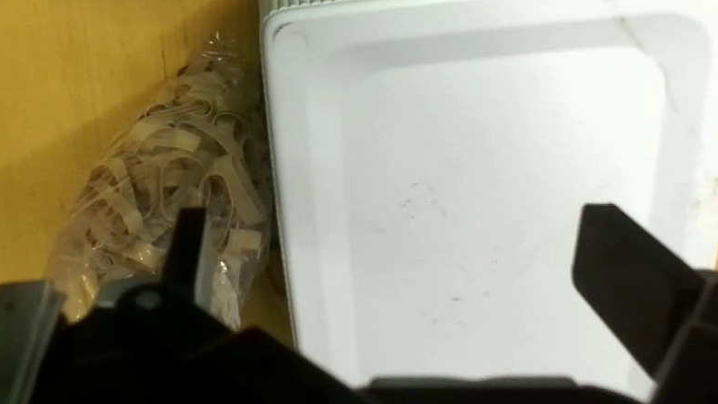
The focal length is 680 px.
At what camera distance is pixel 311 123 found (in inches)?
15.45

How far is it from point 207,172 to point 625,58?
9.93 inches

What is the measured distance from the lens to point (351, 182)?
1.369 ft

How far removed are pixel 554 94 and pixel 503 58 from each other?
38 millimetres

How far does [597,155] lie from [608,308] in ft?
0.954

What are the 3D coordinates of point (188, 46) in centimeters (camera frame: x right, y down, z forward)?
(-13.8, -12.6, 52.8)

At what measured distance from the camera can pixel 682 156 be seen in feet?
1.392

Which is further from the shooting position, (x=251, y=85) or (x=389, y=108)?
(x=251, y=85)

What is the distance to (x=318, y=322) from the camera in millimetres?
460

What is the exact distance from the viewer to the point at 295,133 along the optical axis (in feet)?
1.292

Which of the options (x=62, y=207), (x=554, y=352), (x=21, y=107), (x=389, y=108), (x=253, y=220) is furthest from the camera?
(x=62, y=207)

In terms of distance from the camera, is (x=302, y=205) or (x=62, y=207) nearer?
(x=302, y=205)

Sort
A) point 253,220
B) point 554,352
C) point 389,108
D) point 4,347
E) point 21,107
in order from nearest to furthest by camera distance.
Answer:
point 4,347
point 389,108
point 253,220
point 554,352
point 21,107

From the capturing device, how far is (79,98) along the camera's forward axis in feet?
1.781

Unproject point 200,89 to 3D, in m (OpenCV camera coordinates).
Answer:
(-0.114, -0.080, 0.471)

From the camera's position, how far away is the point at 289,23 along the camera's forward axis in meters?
0.363

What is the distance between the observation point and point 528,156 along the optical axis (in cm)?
42.3

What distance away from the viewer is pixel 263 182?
45.2 centimetres

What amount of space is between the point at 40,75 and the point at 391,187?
318 millimetres

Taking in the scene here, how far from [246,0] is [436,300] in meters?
0.267

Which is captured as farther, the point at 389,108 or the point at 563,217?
the point at 563,217

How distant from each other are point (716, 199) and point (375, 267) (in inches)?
8.24

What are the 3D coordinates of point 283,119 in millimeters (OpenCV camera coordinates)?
(-44, -48, 388)
